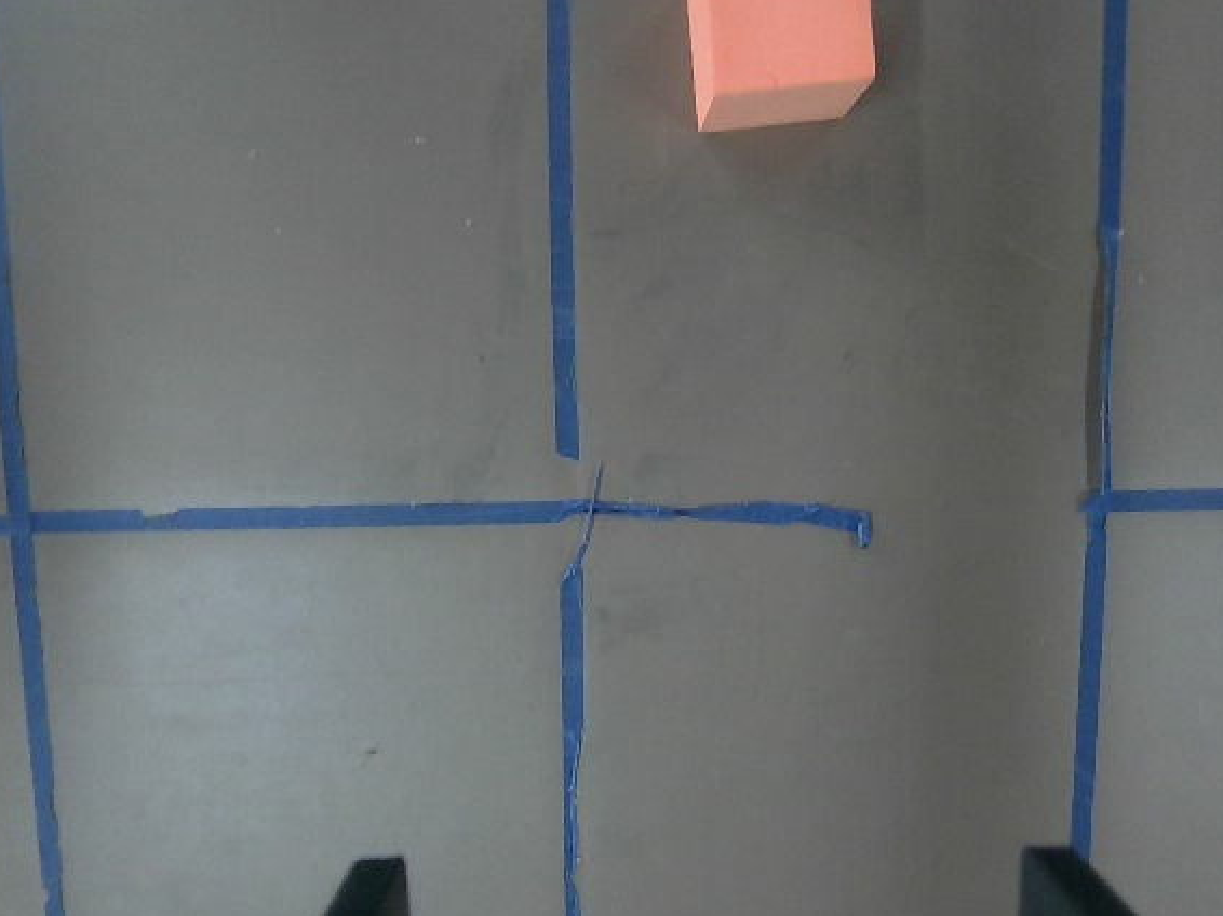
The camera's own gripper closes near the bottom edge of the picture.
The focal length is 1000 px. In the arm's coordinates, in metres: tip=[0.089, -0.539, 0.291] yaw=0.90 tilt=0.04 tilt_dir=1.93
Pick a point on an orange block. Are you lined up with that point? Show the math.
Orange block: at (774, 57)
Where the gripper would land: (651, 599)
Gap right in the picture ~ 0.046 m
Gap up in the picture ~ 0.210 m
Picture right, in the arm's axes = (cos(yaw), sin(yaw)) = (cos(0.90), sin(0.90)) = (0.622, 0.783)
Picture up, in the arm's axes = (-sin(yaw), cos(yaw)) = (-0.783, 0.622)
Move = gap right * picture right + gap up * picture up = 0.046 * (0.622, 0.783) + 0.210 * (-0.783, 0.622) = (-0.136, 0.167) m
New position = tip + move = (0.089, -0.539) + (-0.136, 0.167) = (-0.047, -0.372) m
Distance to move = sqrt((-0.136)**2 + 0.167**2) = 0.215 m
Lined up (within 0.02 m)? 0.215 >= 0.02, so no
